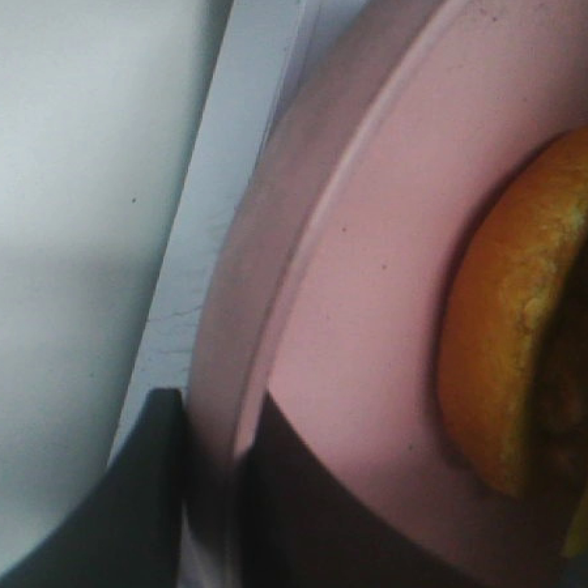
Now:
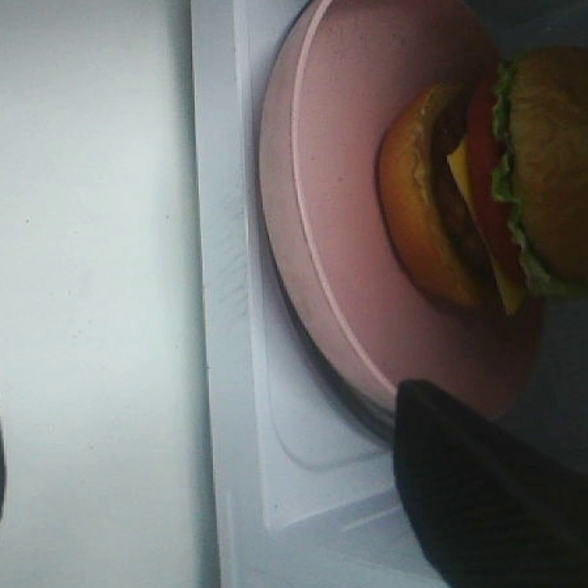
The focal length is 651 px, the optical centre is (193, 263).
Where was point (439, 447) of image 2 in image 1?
on the gripper
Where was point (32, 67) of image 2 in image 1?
out of view
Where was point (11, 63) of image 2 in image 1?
out of view
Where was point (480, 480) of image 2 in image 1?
on the gripper
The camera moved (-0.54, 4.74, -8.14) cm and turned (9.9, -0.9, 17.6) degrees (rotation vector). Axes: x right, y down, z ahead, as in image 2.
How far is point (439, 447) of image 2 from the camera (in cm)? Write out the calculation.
In image 1: it moves with the camera, so can't triangulate
Depth by eye ≈ 10.2 cm
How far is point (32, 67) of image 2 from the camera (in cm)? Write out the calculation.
In image 1: out of view, so can't triangulate
Depth by eye ≈ 25.7 cm
